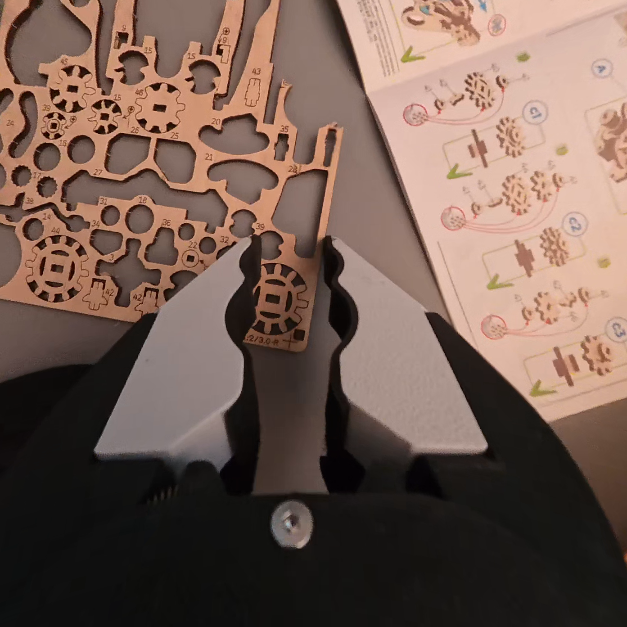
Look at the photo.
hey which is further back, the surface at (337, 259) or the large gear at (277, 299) large gear at (277, 299)
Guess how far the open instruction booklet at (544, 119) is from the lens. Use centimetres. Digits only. 15
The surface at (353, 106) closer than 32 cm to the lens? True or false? true
